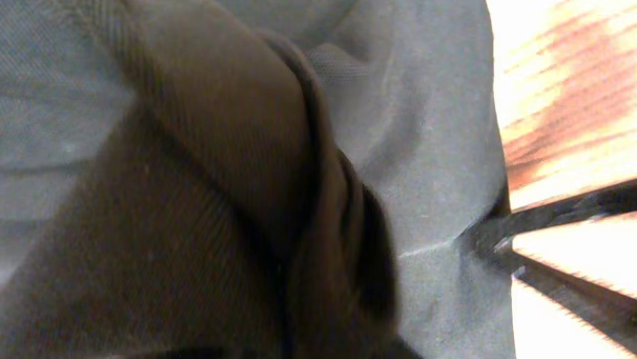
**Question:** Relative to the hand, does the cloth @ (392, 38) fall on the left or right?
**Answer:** Right, I think.

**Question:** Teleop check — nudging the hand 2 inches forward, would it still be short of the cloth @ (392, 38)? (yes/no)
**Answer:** yes

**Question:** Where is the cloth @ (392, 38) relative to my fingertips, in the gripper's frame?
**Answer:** Shift 1.5 inches right, 2.3 inches up and 3.1 inches forward.

